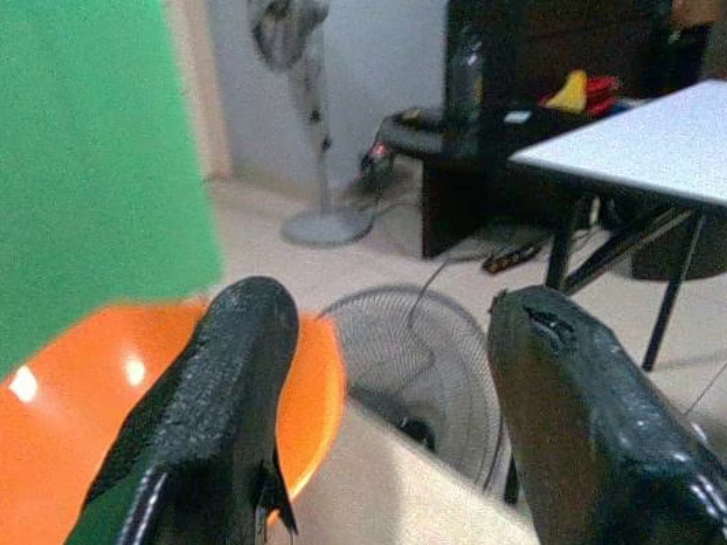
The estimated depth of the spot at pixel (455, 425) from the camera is 92 cm.
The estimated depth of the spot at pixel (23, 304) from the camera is 40 cm.
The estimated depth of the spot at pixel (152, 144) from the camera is 42 cm.
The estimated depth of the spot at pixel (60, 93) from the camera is 37 cm.
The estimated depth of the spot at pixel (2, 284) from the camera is 38 cm.
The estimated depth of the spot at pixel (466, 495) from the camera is 29 cm.
